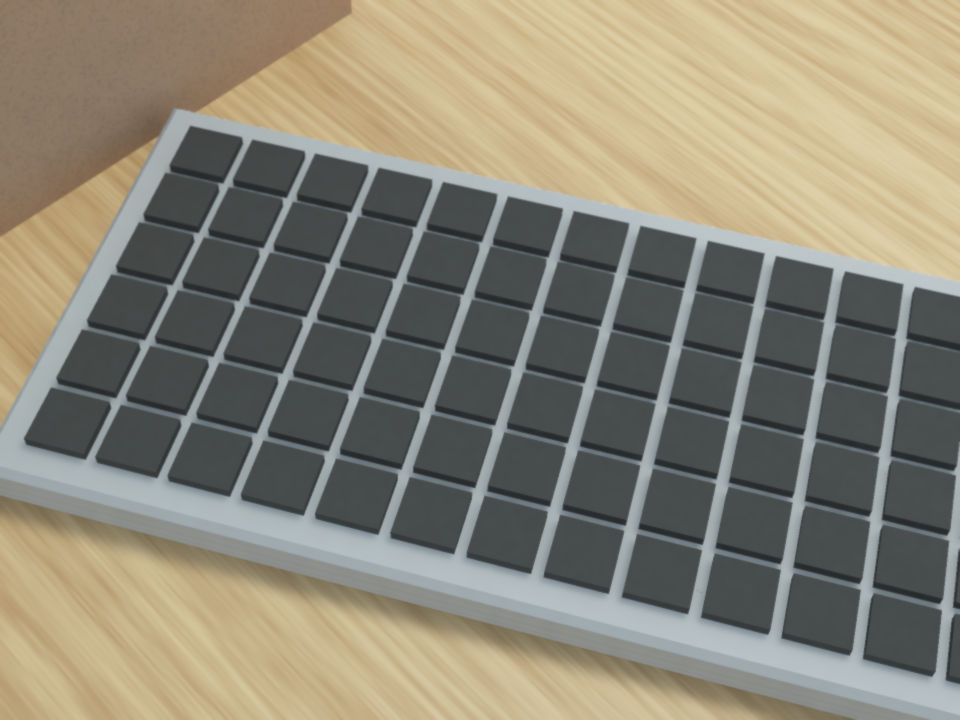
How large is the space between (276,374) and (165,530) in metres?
0.049

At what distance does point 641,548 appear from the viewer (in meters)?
0.357

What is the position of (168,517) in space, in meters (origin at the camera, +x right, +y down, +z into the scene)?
(-0.076, 0.038, 0.364)

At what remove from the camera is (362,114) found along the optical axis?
18.13 inches

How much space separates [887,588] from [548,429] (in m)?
0.090

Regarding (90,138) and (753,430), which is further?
(90,138)

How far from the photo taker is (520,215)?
16.39 inches

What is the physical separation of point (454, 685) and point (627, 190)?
16.4 centimetres

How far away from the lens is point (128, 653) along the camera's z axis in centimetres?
35.7

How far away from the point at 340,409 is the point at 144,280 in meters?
0.070

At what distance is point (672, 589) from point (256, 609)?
10.1 centimetres

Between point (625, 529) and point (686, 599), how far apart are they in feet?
0.079

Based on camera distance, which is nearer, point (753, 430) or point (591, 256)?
point (753, 430)

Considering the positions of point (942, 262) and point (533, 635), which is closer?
point (533, 635)

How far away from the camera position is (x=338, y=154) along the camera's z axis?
1.417 ft

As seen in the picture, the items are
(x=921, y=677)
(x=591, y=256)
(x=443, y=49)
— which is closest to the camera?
(x=921, y=677)

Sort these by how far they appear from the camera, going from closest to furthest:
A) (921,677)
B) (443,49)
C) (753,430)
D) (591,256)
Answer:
1. (921,677)
2. (753,430)
3. (591,256)
4. (443,49)

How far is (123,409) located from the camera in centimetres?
37.7

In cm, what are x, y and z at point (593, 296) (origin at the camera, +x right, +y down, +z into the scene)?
(3.0, -1.7, 40.1)

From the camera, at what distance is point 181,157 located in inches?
16.76

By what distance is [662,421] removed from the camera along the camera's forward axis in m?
0.382

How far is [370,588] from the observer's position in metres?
0.364

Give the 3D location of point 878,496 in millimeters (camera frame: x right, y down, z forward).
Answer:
(99, 34, 371)
